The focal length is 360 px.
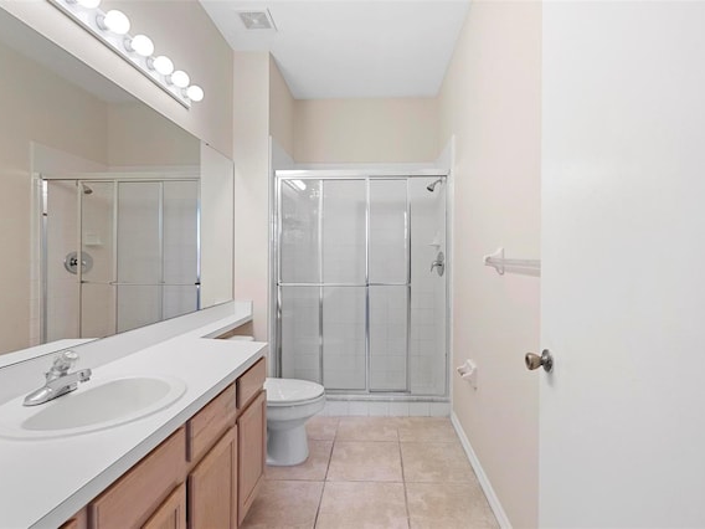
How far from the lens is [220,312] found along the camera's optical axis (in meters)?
2.41

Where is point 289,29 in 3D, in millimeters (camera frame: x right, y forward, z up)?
(-397, 2339, 1503)

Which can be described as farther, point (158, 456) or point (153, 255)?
point (153, 255)

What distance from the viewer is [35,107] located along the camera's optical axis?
1160 mm

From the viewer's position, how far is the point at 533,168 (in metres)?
1.27

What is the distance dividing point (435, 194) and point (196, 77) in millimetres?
1835

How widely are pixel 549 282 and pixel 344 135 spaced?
2790 millimetres

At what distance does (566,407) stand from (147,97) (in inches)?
79.3

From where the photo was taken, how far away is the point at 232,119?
260cm

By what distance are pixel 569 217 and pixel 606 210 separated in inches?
5.0

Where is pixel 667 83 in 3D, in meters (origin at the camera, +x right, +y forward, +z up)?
(0.45, 0.51, 0.26)

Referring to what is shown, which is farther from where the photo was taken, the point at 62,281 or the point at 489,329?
the point at 489,329

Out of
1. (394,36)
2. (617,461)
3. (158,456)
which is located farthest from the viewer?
(394,36)

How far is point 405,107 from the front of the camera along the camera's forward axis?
10.8 ft

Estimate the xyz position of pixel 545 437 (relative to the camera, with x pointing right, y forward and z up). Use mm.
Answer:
(479, 885, -429)

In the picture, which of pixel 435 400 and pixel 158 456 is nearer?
pixel 158 456

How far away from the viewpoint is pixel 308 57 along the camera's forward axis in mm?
2647

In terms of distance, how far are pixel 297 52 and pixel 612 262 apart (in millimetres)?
2612

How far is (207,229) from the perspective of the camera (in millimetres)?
2209

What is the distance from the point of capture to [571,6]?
2.46 ft

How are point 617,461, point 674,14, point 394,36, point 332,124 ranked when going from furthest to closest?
point 332,124, point 394,36, point 617,461, point 674,14

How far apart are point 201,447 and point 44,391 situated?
0.47m

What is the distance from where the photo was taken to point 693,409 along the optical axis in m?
0.47
